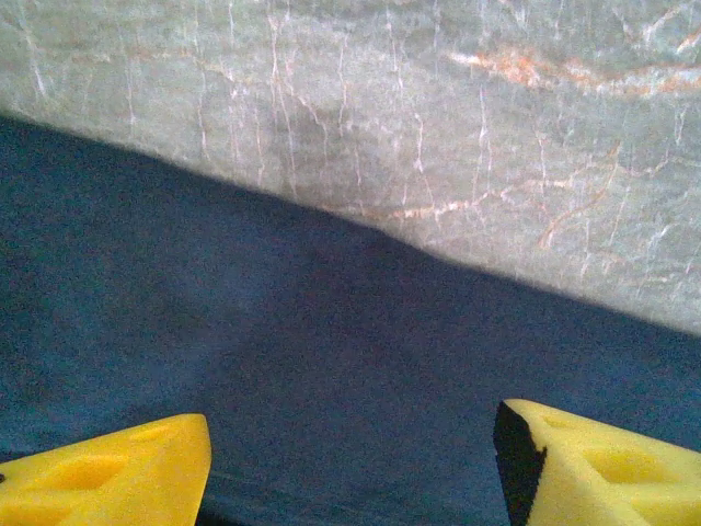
So how far away from us is pixel (262, 160) in this picture? [inches] Answer in JSON.

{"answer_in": 5.7}

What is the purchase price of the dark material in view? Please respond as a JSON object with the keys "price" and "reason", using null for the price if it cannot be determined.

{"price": null, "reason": "The price cannot be determined from the photograph."}

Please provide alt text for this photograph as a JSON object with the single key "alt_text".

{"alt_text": "Two yellow gripper fingers in front of dark blue material lying on a grey, stone-patterned surface with pale and orange veins."}

Depth to the navy garment at (275, 363), please. [inches] Answer in JSON.

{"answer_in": 6.5}

So how far is the navy garment at (275, 363) from pixel (20, 426)? [inches] Answer in JSON.

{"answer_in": 3.9}

Of pixel (242, 476) and pixel (183, 501), which one is farther from the camera? Answer in JSON.

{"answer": "pixel (242, 476)"}

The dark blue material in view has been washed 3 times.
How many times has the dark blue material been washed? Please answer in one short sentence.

It has been washed 3 times.

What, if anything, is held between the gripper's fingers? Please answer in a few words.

Nothing appears to be held.

